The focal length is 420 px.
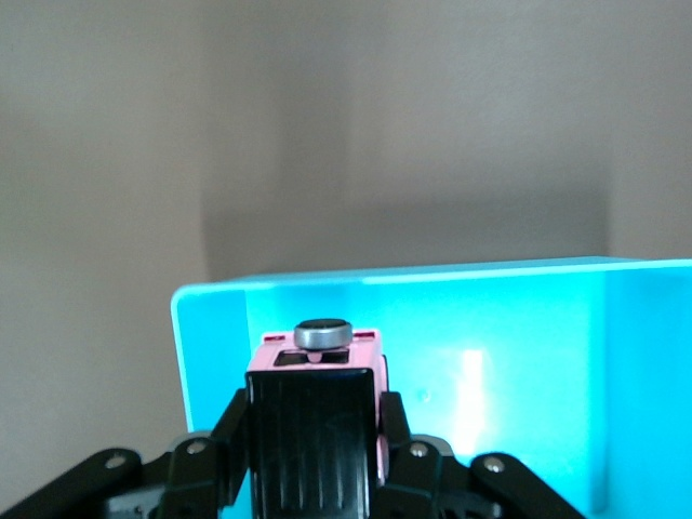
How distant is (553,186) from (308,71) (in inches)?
8.30

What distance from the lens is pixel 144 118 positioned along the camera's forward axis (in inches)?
13.74

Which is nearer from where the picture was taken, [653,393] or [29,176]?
[653,393]

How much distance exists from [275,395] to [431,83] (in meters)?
0.271

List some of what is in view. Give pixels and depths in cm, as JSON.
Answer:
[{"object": "jeep", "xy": [317, 404], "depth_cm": 14.1}]

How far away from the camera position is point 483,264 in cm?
31.8

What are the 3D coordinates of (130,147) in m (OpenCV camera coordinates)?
(-0.186, -0.097, 0.354)

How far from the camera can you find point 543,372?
335 millimetres

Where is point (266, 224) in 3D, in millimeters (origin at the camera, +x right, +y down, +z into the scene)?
(-68, -31, 349)

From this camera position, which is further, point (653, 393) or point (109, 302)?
point (109, 302)

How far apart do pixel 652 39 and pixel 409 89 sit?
0.177 meters

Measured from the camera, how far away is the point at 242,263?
1.166ft

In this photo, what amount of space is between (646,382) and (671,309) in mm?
58

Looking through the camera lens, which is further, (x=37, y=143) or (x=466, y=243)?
(x=37, y=143)

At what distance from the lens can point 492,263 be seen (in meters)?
0.333

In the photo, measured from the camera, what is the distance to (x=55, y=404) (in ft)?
1.289

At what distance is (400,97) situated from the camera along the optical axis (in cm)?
32.5

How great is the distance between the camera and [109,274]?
370 millimetres
